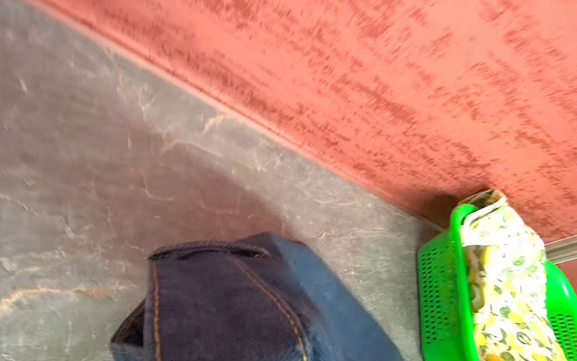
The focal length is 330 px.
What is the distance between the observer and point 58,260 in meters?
0.271

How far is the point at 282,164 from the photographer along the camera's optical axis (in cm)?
47.7

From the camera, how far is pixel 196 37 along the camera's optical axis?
0.413 m

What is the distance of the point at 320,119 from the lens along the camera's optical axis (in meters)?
0.491

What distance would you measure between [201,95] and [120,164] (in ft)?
0.481

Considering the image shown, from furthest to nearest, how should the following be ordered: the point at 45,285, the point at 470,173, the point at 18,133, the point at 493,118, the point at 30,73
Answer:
the point at 470,173 > the point at 493,118 > the point at 30,73 > the point at 18,133 > the point at 45,285

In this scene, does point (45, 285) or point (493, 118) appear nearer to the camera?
point (45, 285)

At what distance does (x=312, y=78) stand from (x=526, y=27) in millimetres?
225

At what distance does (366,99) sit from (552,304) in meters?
0.544

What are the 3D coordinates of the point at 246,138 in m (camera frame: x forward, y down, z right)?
(0.458, -0.050, -0.057)

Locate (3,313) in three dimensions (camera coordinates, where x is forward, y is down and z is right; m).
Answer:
(0.235, 0.094, -0.216)

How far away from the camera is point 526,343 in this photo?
1.606 ft

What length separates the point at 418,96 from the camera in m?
0.446

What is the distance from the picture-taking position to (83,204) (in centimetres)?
30.3

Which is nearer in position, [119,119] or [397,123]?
[119,119]

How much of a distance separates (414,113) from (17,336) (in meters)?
0.478

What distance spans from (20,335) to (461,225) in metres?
0.528

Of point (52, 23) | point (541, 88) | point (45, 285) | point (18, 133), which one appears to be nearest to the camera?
point (45, 285)

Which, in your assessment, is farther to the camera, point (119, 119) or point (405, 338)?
point (405, 338)

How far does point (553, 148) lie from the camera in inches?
19.54

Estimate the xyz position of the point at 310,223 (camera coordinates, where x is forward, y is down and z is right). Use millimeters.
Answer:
(459, 57, 29)

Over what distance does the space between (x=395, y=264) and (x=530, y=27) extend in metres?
0.318

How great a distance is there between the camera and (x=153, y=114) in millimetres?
391
